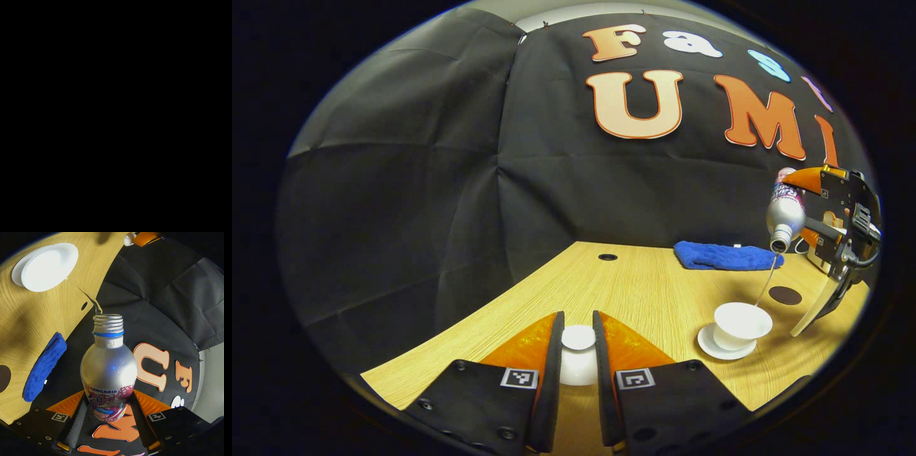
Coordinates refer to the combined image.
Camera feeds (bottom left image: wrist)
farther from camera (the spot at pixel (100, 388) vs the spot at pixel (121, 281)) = spot at pixel (121, 281)
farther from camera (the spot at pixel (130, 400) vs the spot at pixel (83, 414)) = spot at pixel (130, 400)
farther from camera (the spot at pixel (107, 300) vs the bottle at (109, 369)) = spot at pixel (107, 300)
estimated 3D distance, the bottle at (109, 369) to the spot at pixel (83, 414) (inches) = 3.4
